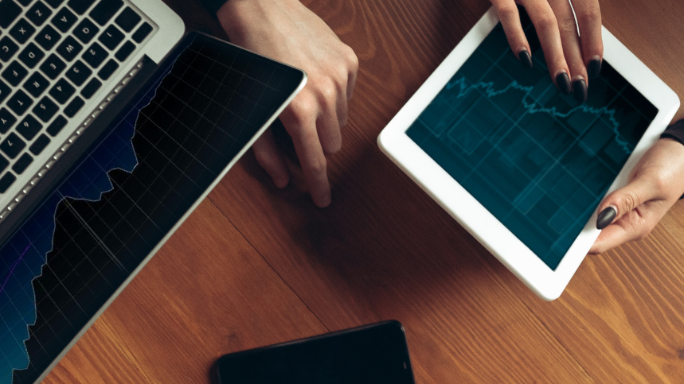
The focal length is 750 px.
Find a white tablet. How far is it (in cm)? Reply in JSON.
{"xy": [526, 149], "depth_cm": 58.1}
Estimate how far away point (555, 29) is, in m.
0.596
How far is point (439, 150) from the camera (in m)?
0.565
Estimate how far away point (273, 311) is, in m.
0.625
